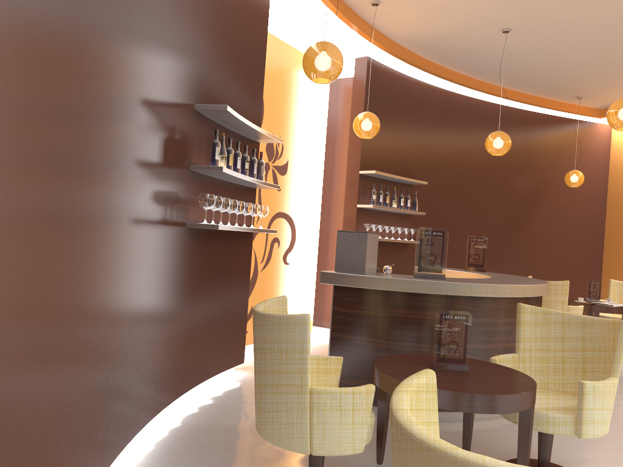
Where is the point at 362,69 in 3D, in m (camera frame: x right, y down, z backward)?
(0.67, -2.18, -7.17)

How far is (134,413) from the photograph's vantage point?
3199 millimetres

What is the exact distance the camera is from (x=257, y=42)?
5.07 m

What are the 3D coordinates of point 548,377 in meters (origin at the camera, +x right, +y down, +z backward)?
(1.59, 0.97, -3.61)

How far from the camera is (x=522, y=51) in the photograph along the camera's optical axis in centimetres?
711

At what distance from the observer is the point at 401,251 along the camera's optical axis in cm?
792

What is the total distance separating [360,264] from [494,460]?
11.0 feet

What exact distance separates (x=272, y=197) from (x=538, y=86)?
15.9ft

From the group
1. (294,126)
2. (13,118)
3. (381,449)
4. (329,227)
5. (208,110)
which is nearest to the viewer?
(13,118)

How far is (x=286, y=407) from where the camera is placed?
2552mm

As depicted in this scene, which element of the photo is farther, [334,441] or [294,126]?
[294,126]

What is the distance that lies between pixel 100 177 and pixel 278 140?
2.86 meters

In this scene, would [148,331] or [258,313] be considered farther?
[148,331]

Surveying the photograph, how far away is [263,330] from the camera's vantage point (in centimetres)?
263

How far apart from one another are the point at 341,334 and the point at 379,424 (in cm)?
114

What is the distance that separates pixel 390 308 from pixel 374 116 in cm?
249

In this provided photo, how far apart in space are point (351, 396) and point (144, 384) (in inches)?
58.4

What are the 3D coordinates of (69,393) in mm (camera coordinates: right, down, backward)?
(-942, 621, -2097)

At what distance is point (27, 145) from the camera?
1.46 meters

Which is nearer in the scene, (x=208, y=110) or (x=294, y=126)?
(x=208, y=110)

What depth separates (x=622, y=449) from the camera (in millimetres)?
3884

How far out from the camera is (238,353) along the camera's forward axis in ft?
16.8

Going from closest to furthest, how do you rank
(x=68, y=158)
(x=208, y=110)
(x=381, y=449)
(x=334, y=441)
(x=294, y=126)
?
(x=68, y=158), (x=334, y=441), (x=381, y=449), (x=208, y=110), (x=294, y=126)
